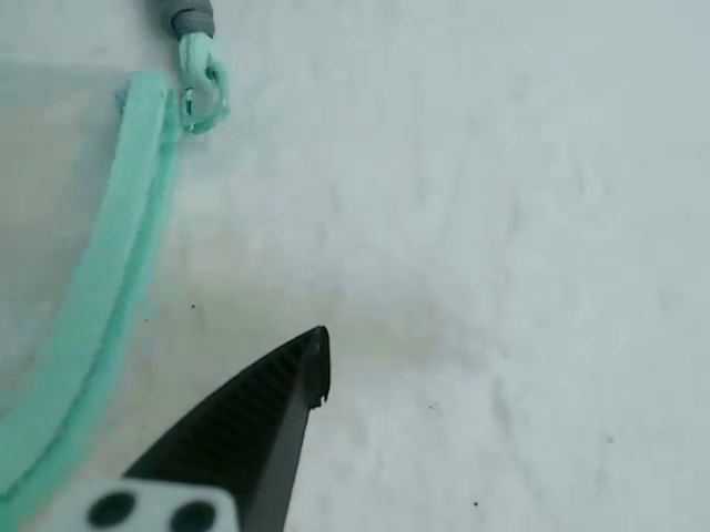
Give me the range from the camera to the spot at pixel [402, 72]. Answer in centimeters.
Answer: 18.5
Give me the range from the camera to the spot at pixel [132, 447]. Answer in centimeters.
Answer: 15.3
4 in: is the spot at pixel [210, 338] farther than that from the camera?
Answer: yes
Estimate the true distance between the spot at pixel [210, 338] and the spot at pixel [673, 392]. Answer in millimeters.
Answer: 161
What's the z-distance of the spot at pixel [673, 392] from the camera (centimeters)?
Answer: 17.7
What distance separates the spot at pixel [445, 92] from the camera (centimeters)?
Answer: 18.5
